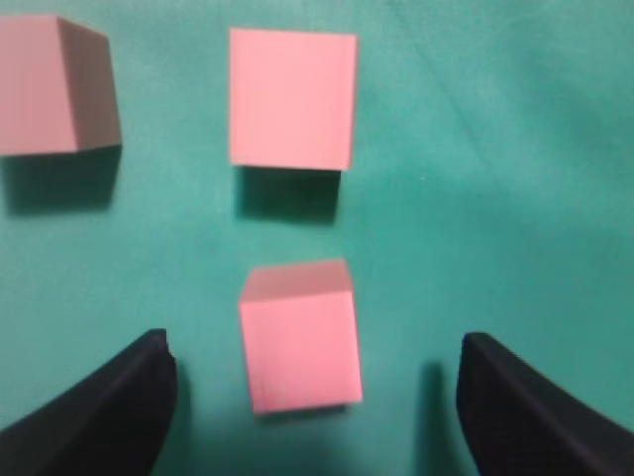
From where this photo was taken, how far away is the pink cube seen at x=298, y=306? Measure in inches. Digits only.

4.7

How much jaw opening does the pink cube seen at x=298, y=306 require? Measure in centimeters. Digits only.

2.8

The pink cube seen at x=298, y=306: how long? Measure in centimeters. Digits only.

4.0

